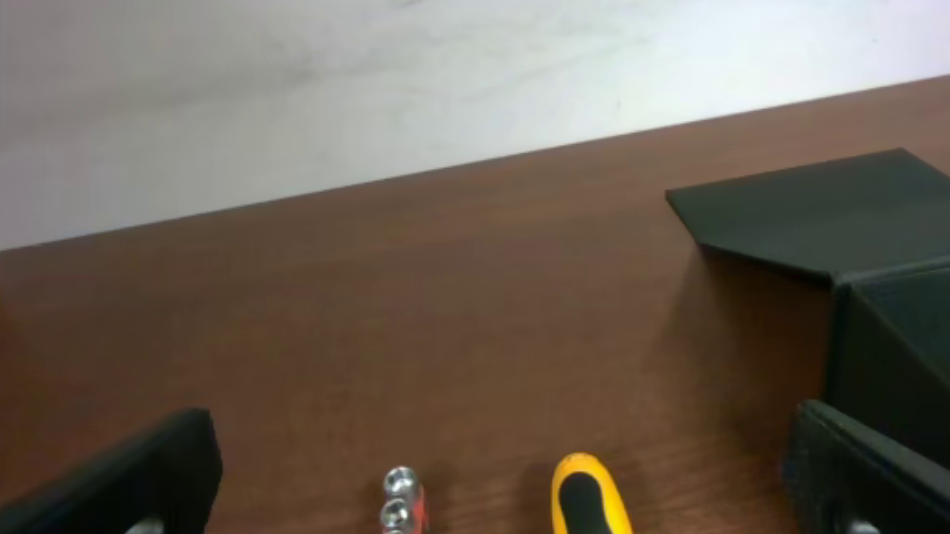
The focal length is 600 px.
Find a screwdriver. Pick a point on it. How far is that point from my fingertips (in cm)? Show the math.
Where the fingertips would meet: at (499, 436), depth ≈ 9.5 cm
Screwdriver: at (590, 520), depth ≈ 23.1 cm
Forward = object depth - fingertip depth = 23.1 - 9.5 = 13.6 cm
Right of the fingertips ≈ 3.4 cm
Down from the fingertips ≈ 8.1 cm
Straight-line distance = √(forward² + right² + down²) = √(13.6² + 3.4² + 8.1²) = 16.2 cm
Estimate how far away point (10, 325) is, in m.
0.494
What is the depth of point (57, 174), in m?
0.599
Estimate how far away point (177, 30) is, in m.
0.547
